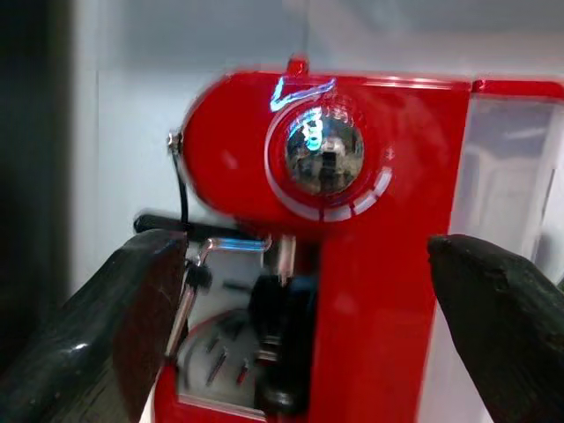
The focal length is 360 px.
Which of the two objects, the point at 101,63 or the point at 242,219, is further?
the point at 101,63

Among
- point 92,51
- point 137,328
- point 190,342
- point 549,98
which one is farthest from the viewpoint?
point 92,51

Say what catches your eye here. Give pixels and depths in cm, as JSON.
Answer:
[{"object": "coffee machine", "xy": [353, 219], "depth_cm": 21.1}]

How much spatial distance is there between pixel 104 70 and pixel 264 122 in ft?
1.28

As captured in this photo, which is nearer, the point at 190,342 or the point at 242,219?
the point at 242,219

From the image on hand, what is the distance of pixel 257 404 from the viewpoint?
26.8 cm

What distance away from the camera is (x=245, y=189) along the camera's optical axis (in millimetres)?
220

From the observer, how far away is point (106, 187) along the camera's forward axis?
50.5cm

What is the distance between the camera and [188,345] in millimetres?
330

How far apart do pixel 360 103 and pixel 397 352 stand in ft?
0.50

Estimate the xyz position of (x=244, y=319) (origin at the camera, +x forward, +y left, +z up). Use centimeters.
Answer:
(39.7, 4.1, -12.6)

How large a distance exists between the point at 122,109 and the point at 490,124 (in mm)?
455

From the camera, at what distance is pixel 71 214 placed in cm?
51.6

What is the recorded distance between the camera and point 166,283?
82 millimetres

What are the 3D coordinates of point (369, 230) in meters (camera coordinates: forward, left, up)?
(0.212, -0.053, -0.014)

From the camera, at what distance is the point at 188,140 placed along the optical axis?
0.22 metres

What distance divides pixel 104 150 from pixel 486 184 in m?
0.48

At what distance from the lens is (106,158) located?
50.3 cm
